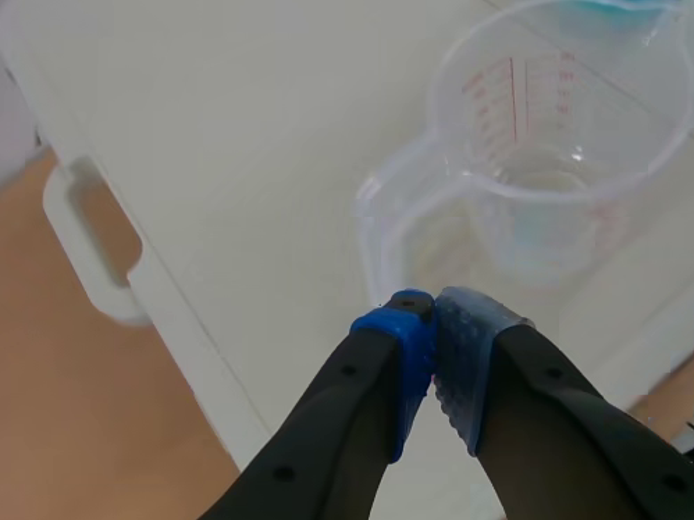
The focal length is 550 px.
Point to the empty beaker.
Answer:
[561, 131]

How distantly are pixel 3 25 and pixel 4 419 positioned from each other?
0.366 meters

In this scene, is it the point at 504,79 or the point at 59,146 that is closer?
the point at 504,79

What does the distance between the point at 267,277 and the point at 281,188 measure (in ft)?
0.183

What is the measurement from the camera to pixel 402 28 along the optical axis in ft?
1.139

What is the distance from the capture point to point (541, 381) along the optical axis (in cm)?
8.6

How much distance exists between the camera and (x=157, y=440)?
51.0 cm

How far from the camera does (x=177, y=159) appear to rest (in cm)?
34.0

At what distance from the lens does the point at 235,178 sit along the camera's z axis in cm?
32.3

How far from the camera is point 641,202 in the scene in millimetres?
256

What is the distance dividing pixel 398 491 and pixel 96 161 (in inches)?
10.62

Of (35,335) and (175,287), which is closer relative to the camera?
(175,287)

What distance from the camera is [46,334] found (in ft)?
1.960

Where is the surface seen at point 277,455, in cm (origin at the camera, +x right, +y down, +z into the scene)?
(-0.9, 2.6, 7.2)

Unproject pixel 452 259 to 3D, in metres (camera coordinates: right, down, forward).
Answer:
(0.053, 0.000, 0.271)

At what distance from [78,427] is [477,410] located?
1.744ft

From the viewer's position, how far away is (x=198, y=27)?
1.299 ft

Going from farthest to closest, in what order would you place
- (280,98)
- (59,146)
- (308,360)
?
(59,146) → (280,98) → (308,360)
